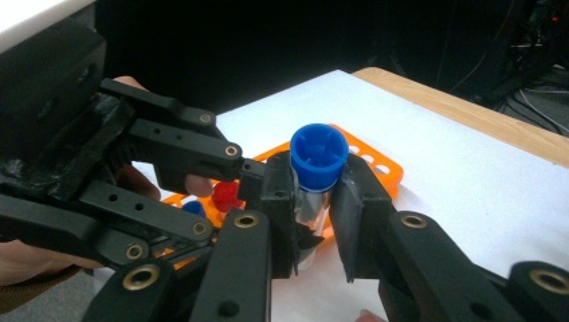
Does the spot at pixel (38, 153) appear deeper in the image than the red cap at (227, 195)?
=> no
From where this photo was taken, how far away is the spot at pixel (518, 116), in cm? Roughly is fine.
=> 144 centimetres
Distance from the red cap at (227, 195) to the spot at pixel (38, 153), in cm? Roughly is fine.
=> 11 centimetres
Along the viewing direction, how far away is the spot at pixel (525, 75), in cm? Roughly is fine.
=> 155 centimetres
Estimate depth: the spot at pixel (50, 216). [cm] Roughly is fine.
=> 9 centimetres
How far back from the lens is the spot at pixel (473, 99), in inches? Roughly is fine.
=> 58 inches
